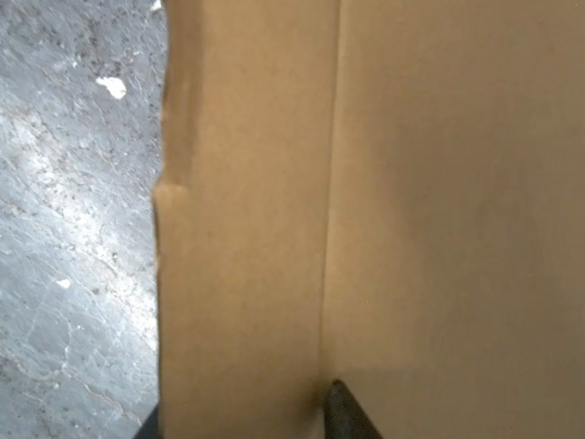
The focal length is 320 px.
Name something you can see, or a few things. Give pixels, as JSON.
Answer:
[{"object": "box", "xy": [464, 174]}]

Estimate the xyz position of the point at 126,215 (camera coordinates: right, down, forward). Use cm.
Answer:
(-8.0, -0.2, 14.6)

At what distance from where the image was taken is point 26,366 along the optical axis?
0.485 ft

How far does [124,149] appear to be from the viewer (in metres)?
0.141

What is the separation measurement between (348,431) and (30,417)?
175 mm

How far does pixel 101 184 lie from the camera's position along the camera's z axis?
141 millimetres

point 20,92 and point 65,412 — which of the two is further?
point 65,412

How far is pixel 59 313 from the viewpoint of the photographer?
14.7cm

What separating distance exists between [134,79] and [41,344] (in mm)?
130

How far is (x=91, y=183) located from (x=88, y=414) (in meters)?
0.114

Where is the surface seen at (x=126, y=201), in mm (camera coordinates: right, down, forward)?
(-80, -8, 145)

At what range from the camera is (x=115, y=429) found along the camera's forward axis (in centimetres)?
16.2

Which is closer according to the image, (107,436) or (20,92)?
(20,92)

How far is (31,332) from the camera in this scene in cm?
14.6

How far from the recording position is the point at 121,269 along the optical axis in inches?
5.88

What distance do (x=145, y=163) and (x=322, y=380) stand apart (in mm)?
115

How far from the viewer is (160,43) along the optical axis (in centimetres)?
13.7
